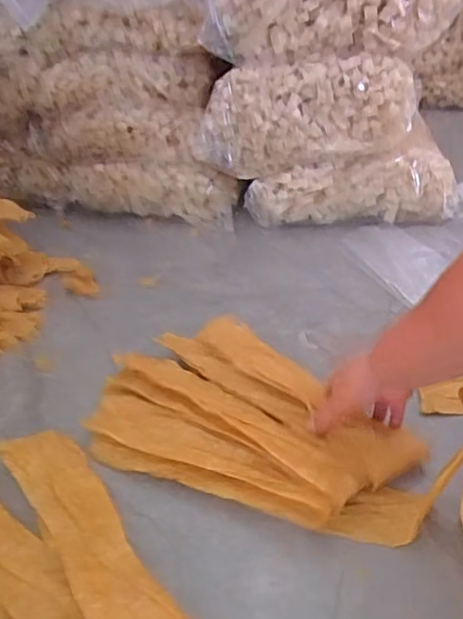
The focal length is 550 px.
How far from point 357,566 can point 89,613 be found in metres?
0.254

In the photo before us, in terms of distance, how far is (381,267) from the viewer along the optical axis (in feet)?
2.975

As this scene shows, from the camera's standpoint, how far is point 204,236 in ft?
3.632

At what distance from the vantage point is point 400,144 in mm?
965

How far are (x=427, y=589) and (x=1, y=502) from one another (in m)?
0.459

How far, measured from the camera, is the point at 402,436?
1.981 ft

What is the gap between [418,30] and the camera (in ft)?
2.960

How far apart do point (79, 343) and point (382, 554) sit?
0.523 metres

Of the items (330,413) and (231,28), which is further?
(231,28)

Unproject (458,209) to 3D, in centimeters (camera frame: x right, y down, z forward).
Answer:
(41.9, -18.2, 103.0)

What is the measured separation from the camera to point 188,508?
0.581 metres

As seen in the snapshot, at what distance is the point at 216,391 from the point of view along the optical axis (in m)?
0.675

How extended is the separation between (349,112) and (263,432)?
0.589 meters

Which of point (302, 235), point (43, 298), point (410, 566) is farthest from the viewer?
point (302, 235)

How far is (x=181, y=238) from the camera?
1.102 m

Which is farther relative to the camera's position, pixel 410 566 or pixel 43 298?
pixel 43 298

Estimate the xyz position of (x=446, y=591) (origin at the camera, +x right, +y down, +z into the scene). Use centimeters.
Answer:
(20.0, 26.2, 48.8)

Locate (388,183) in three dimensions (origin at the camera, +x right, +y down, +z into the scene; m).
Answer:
(0.279, -0.220, 0.997)

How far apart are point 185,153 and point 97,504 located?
2.368 ft

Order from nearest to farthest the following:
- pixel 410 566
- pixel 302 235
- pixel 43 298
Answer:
pixel 410 566, pixel 43 298, pixel 302 235

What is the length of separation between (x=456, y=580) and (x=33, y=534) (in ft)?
1.404

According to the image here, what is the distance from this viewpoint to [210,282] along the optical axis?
0.971 meters

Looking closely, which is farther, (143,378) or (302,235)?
(302,235)
